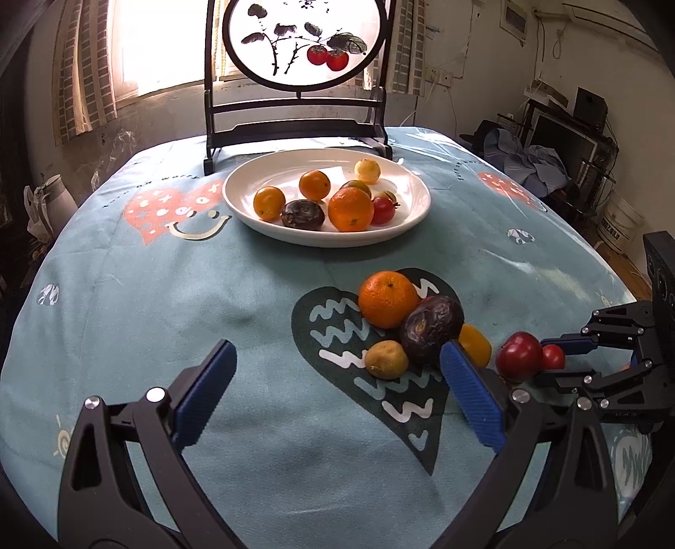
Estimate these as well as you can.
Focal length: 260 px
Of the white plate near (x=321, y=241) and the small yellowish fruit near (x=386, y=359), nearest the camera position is the small yellowish fruit.
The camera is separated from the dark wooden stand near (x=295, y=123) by 44.7 cm.
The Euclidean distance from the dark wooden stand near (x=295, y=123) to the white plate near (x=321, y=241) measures 35.3 cm.
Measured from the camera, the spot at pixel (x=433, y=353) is 13.8 cm away.
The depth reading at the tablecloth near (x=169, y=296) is 18.7 cm.
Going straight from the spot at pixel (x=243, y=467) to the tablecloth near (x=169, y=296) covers 14.9 cm.
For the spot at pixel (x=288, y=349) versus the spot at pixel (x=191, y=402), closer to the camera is the spot at pixel (x=191, y=402).
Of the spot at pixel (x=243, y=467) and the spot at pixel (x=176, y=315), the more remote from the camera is the spot at pixel (x=176, y=315).
